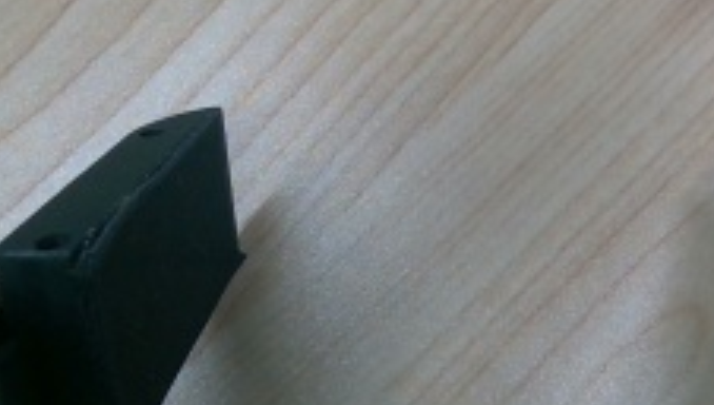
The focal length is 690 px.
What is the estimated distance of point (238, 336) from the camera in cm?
10.1

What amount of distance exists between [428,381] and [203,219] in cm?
3.7

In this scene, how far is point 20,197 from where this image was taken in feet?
0.372

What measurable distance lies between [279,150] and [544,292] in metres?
0.047

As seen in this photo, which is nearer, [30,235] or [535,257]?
[30,235]

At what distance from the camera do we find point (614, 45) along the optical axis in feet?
0.364

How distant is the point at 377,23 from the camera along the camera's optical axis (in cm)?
11.8

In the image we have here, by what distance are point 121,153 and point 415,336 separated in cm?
4.6

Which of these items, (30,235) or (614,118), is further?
(614,118)

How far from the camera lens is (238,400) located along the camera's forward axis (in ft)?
0.321

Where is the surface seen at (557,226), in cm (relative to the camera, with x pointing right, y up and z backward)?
(3.0, -0.4, -10.1)

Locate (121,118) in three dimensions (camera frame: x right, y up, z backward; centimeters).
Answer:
(-3.8, 1.4, -11.7)

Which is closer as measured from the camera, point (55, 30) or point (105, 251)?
point (105, 251)

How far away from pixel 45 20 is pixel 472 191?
0.267ft

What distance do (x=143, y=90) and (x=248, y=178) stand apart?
2.5cm

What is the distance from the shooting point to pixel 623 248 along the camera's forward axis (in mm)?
98

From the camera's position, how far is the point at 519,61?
4.41 inches

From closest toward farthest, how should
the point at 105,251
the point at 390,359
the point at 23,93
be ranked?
the point at 105,251
the point at 390,359
the point at 23,93

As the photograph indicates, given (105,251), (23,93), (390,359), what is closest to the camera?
(105,251)

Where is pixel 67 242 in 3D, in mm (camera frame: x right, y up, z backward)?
(-26, -3, -66)

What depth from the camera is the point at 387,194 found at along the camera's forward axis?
10.6 cm

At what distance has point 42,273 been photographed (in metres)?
0.064

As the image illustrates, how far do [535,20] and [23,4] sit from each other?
0.091 meters
